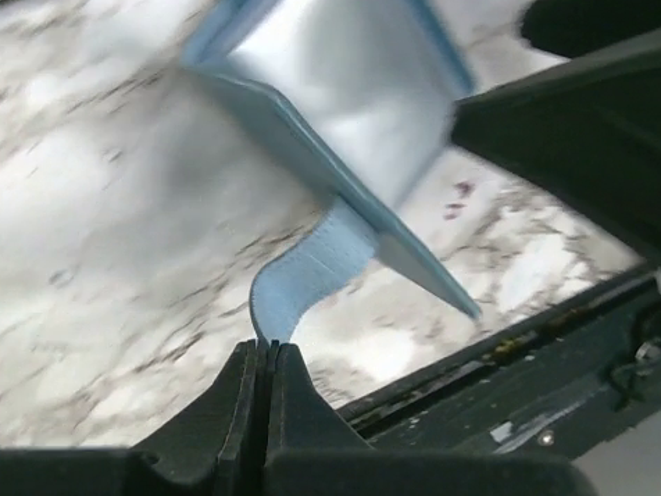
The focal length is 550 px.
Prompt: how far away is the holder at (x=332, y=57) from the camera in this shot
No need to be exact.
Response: 8 inches

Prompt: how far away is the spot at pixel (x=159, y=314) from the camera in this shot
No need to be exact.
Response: 8 inches

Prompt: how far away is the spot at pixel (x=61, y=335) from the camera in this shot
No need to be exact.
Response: 7 inches

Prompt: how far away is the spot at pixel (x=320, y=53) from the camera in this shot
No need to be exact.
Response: 7 inches

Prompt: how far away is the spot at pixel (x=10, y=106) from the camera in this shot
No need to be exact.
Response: 6 inches

